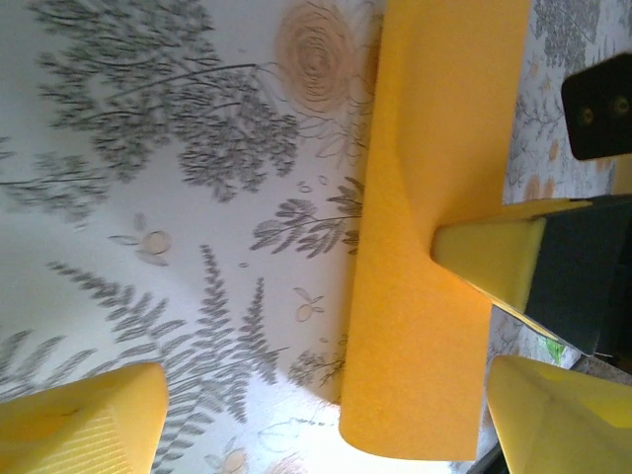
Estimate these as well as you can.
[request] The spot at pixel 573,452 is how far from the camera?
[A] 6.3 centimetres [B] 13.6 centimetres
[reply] A
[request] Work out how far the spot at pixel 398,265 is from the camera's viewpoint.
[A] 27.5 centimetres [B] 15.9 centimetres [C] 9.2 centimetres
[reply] B
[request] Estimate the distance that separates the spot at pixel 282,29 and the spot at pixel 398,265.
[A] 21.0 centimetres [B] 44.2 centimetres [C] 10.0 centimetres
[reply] C
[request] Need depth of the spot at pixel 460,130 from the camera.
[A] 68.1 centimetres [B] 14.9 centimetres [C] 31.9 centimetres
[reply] B
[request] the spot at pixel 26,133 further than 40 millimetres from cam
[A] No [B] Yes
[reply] B
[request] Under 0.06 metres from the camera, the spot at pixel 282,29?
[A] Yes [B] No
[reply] B
